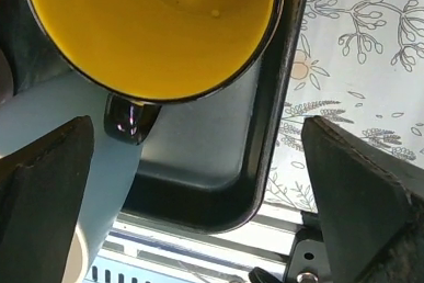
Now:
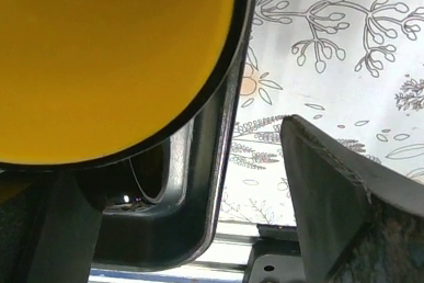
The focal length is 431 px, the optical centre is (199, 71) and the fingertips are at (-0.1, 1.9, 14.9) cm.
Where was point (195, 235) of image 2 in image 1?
[244, 212]
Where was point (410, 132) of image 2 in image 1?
out of view
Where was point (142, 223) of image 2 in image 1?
[202, 194]
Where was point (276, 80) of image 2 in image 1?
[324, 67]
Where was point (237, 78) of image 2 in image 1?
[287, 66]
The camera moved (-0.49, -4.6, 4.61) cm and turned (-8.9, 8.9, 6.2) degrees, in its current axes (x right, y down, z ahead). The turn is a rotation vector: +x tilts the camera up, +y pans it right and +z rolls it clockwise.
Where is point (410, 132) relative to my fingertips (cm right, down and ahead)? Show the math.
In image 1: out of view, so can't triangulate
Estimated depth ≈ 19.4 cm
Right of the camera = (x - centre x) · depth / focal length = (410 - 199) · 19.4 / 431 = 9.5 cm
Down from the camera = (y - centre y) · depth / focal length = (132 - 71) · 19.4 / 431 = 2.7 cm
Offset = (right, down, depth) - fingertips = (9.5, 2.7, 19.4) - (-0.1, 1.9, 14.9) = (9.6, 0.8, 4.5) cm
Would the fingertips close on that exact spot? no
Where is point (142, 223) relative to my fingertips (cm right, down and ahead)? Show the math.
In image 1: (202, 194)
Lens distortion: small
With the camera's turn undone = (202, 194) rotated by (8.9, -8.9, -6.2) degrees = (145, 127)
Disparity in y = 127 - 223 = -96 px
Pixels from centre = 127 - 71 = 56 px
Depth = (focal length · move down - pixels from centre · move ahead) / disparity = (431 · (-4.6) - 56 · 4.61) / (-96) = (-1982.6 - 258.16) / (-96) = -2240.76 / (-96) = 23.3 cm
Right of the camera = (x - centre x) · depth / focal length = (142 - 199) · 23.3 / 431 = -3.1 cm
Down from the camera = (y - centre y) · depth / focal length = (223 - 71) · 23.3 / 431 = 8.2 cm
Offset = (right, down, depth) - fingertips = (-3.1, 8.2, 23.3) - (-0.1, 1.9, 14.9) = (-3.0, 6.3, 8.4) cm
Would the fingertips close on that exact spot? no
